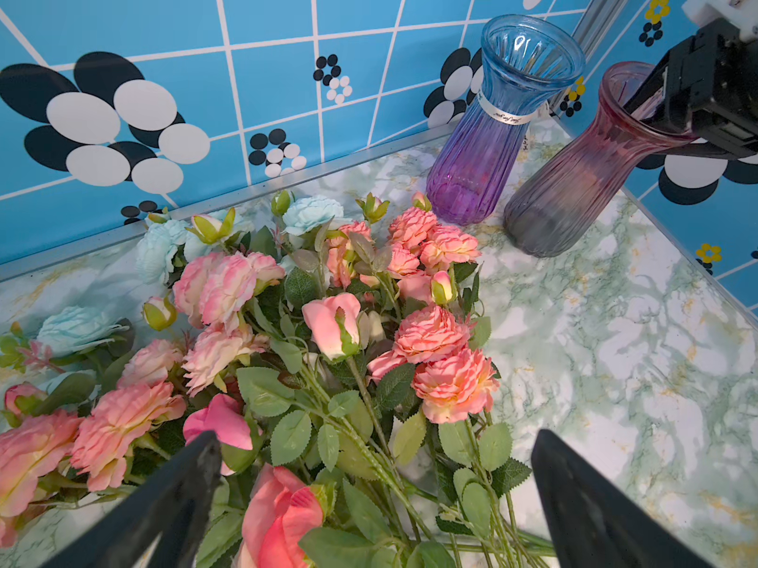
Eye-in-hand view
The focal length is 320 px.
If I slice the image with a vertical cut through the gripper, which piece, right or left, would not contain the pink flowers at (432,336)?
1: left 2: right
Answer:
1
Swiping the vase at (590,167) toward the gripper: left or right, from the camera's view?
1: left 2: right
Answer:
1
If the gripper's shell got scuffed by the pink flowers at (432,336), which side, left or right in the camera's view, would the scuff least likely be on?
1: left 2: right
Answer:
1
